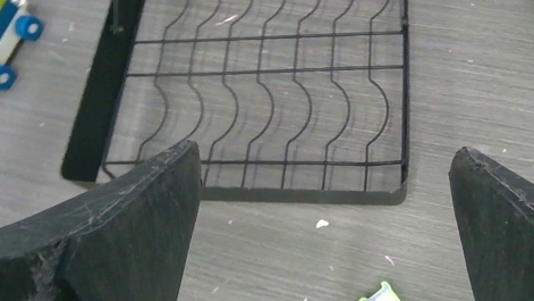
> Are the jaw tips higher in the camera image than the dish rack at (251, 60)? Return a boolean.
False
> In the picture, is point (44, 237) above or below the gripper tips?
Below
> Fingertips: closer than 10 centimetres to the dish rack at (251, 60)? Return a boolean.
False
